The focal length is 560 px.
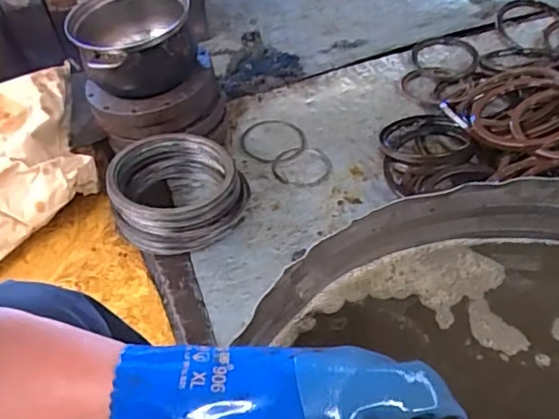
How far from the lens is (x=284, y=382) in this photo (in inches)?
12.87

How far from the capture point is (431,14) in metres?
1.64

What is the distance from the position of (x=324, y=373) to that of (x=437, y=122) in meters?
0.91

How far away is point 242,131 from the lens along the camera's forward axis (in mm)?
1171

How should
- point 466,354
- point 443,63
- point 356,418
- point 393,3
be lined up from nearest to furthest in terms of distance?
point 356,418 < point 466,354 < point 443,63 < point 393,3

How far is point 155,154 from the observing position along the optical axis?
1015mm

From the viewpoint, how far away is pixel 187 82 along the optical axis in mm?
1023

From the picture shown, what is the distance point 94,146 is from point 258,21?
2.030 ft

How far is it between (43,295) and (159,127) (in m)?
0.66

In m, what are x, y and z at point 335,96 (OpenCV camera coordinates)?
(0.124, -0.250, 1.250)

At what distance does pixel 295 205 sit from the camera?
1.03 m

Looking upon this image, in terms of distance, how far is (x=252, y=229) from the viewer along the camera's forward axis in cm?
98.3

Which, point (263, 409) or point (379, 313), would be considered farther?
point (379, 313)

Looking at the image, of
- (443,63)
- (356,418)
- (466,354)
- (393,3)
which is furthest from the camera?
(393,3)

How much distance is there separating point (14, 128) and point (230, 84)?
46.8cm

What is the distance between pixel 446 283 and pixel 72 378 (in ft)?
1.25

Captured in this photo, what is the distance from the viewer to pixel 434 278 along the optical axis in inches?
22.56

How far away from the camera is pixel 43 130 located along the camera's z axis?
3.380ft

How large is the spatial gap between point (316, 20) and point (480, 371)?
4.226 feet

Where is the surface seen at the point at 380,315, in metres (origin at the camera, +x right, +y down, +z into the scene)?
(0.099, 0.103, 0.544)

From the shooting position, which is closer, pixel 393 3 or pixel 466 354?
pixel 466 354

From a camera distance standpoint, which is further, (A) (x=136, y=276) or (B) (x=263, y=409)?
(A) (x=136, y=276)

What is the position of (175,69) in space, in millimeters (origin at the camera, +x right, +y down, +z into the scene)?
(-188, -254, 1027)
